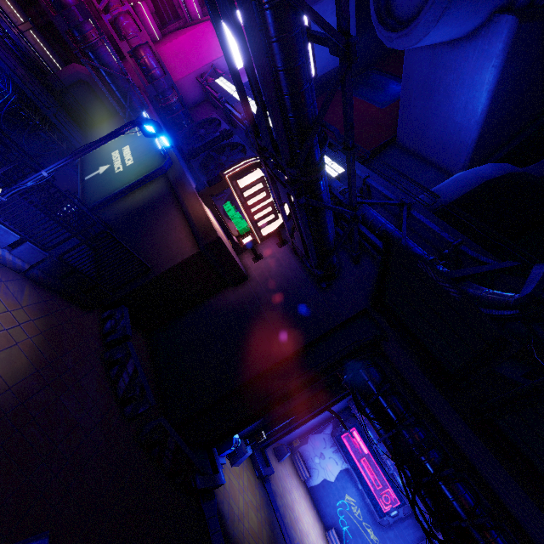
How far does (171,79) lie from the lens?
2091 cm

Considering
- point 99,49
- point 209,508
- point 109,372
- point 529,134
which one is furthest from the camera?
point 529,134

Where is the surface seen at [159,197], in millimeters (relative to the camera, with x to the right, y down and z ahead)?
(-6036, -3986, 14578)

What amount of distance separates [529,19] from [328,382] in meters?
22.4

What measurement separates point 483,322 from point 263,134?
7.25 metres

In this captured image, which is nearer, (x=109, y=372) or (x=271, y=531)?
(x=109, y=372)

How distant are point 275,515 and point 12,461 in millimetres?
15309

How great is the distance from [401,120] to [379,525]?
34440 mm

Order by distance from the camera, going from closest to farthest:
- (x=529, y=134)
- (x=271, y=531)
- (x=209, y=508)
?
(x=209, y=508) < (x=271, y=531) < (x=529, y=134)

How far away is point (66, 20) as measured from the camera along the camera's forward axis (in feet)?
54.0

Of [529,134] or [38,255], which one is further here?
[529,134]

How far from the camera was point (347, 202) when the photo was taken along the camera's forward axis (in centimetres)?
995

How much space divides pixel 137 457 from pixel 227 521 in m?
5.57

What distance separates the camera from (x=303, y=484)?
2469cm

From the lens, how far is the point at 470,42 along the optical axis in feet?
52.0

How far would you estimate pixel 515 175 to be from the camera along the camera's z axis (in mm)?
15078

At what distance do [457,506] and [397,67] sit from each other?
4012 centimetres

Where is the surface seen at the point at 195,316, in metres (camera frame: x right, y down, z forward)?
(-3.80, 2.20, 13.44)

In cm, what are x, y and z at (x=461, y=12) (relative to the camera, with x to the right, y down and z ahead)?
(919, -1261, 1321)

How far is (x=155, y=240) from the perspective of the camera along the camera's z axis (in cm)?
1266

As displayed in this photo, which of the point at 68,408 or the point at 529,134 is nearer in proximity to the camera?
the point at 68,408

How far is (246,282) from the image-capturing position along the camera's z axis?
539 inches

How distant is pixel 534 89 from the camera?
17.9 metres
